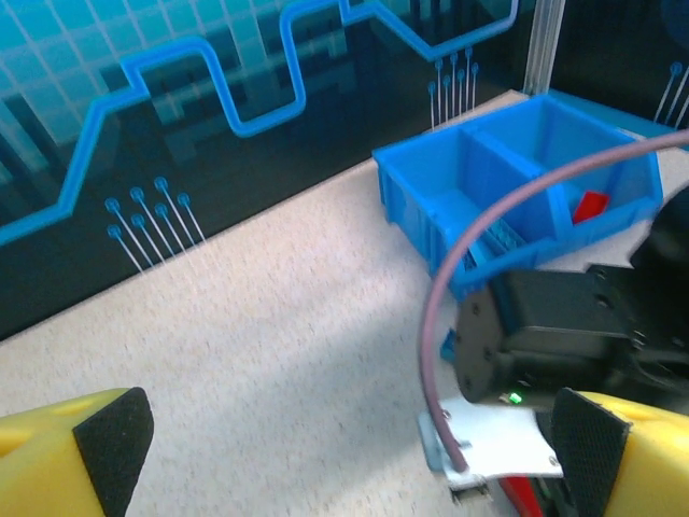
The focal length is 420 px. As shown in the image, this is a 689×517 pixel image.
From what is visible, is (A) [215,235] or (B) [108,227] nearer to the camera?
(B) [108,227]

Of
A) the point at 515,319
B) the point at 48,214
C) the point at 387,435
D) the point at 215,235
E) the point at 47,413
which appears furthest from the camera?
the point at 215,235

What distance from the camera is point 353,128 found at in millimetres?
758

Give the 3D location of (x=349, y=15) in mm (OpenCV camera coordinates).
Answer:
(8, -373, 641)

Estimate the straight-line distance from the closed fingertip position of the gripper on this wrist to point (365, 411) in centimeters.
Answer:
38.7

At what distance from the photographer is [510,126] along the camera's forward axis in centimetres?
66.1

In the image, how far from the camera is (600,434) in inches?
2.97

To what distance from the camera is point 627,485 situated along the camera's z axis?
6.9cm

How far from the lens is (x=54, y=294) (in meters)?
0.628

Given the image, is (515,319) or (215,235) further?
(215,235)

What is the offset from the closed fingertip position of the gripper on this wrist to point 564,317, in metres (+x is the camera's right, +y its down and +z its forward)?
(0.094, -0.009, 0.086)

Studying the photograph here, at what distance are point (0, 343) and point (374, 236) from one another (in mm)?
580

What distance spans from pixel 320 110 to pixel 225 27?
196mm

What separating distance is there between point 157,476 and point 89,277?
347mm

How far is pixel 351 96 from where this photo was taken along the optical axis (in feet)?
2.357

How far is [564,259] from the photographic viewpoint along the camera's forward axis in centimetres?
56.2

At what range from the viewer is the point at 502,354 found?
0.611 feet

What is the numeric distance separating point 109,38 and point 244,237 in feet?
1.075

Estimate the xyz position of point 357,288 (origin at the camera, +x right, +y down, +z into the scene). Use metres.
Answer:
(0.019, 0.042, 0.583)

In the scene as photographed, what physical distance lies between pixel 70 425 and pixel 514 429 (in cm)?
25.6

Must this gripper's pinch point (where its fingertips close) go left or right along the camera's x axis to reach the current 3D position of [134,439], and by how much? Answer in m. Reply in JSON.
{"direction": "left", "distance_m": 0.045}

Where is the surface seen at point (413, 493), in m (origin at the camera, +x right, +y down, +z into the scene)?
(0.065, 0.222, 0.392)

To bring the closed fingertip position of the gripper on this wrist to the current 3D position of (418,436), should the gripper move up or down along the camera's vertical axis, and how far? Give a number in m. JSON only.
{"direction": "down", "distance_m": 0.149}

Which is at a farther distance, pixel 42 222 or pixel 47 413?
pixel 42 222

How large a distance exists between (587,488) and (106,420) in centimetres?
9.2

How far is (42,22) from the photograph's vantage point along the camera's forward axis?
0.462 meters

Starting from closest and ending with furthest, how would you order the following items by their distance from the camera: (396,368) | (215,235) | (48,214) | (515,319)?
1. (515,319)
2. (396,368)
3. (48,214)
4. (215,235)
